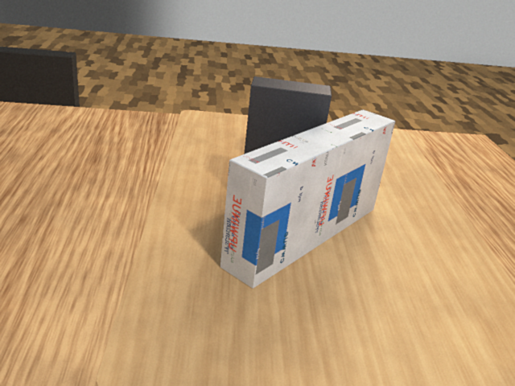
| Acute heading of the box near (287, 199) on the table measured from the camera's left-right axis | 49° |
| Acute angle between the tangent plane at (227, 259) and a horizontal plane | 90° |
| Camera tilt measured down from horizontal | 29° |
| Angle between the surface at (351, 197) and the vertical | 0° |
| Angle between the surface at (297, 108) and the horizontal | 90° |
